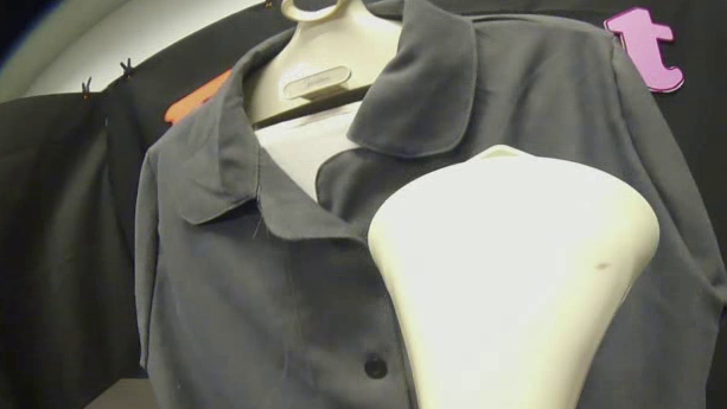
Which one is more in the foreground, the surface at (326,276) or the surface at (514,314)?
The surface at (514,314).
Estimate the camera's range to the surface at (708,266). Write numbers in words.
Fifteen centimetres.
Check: the surface at (323,292) nearer than 20 centimetres to camera? Answer yes or no.
No.
More than 30 centimetres between the camera and the surface at (316,276)? Answer yes or no.
No.
